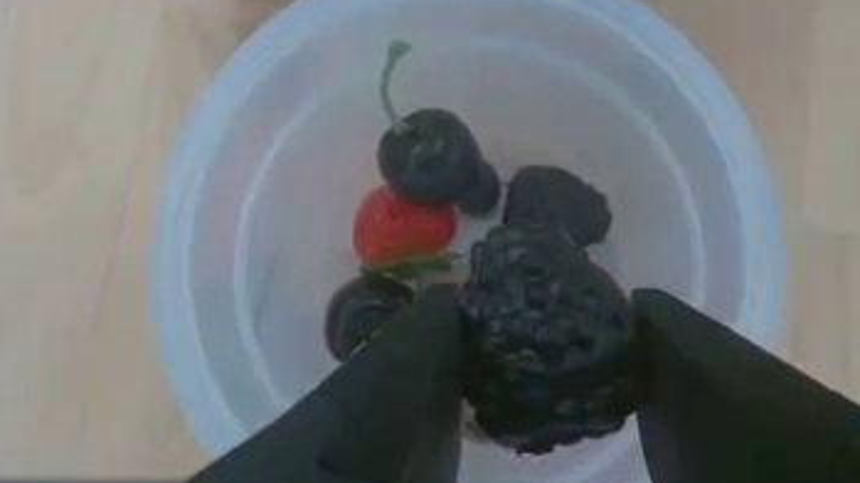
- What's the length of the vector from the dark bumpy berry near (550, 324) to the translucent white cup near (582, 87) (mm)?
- Approx. 78 millimetres.
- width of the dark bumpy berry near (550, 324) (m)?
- Approx. 0.019 metres.
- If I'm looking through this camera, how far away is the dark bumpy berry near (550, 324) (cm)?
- Approx. 9.6 centimetres.
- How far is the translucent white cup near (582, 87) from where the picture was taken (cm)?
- Approx. 16.2 centimetres.
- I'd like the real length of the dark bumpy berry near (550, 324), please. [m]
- Approx. 0.028 metres.
